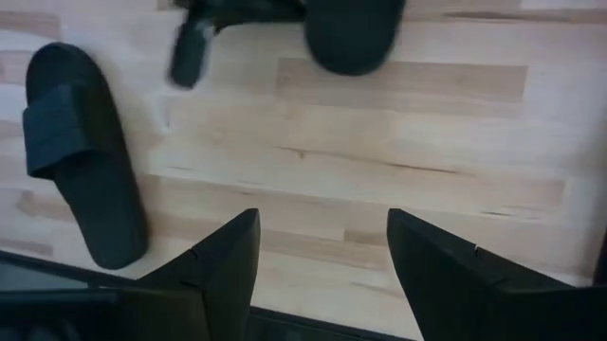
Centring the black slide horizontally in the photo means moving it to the right.
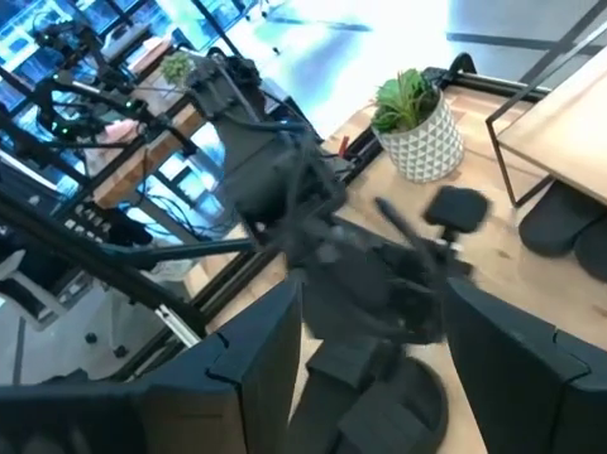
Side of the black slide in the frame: right.
